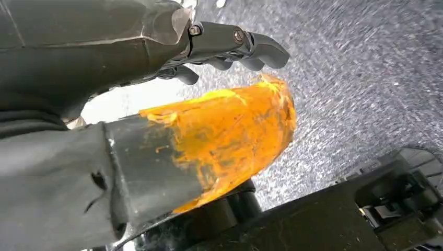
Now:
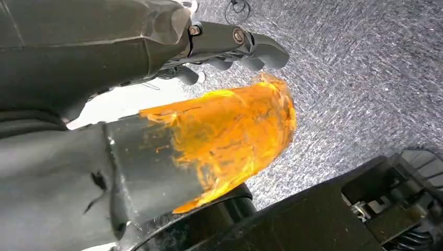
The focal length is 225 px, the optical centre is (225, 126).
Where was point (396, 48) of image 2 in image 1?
[414, 41]
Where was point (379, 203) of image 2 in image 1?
[388, 209]
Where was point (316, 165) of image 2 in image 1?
[312, 153]
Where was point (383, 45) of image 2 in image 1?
[401, 36]
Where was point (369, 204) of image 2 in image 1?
[375, 207]
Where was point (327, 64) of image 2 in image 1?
[338, 51]
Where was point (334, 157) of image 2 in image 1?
[331, 147]
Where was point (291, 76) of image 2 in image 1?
[298, 59]
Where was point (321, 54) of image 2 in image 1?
[332, 39]
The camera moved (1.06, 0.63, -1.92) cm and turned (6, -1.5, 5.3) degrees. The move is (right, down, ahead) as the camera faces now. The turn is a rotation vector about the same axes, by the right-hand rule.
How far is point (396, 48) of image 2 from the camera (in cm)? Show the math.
Match in image 1: (414, 41)
Lens distortion: small
Corrected for the turn = (414, 41) rotated by (-6, 1.5, -5.3) degrees = (409, 49)
Disparity in x = 409 - 396 = 13 px
Pixels from centre = 409 - 225 = 184 px
Depth = (focal length * move right - pixels from centre * move ahead) / disparity = (225 * 1.06 - 184 * (-1.92)) / 13 = (238.5 - (-353.28)) / 13 = 591.78 / 13 = 45.5 cm
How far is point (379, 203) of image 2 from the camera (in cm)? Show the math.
Match in image 1: (388, 209)
Lens distortion: small
Corrected for the turn = (388, 209) rotated by (-6, 1.5, -5.3) degrees = (413, 222)
Disparity in x = 413 - 379 = 34 px
Pixels from centre = 413 - 225 = 188 px
Depth = (focal length * move right - pixels from centre * move ahead) / disparity = (225 * 1.06 - 188 * (-1.92)) / 34 = (238.5 - (-360.96)) / 34 = 599.46 / 34 = 17.6 cm
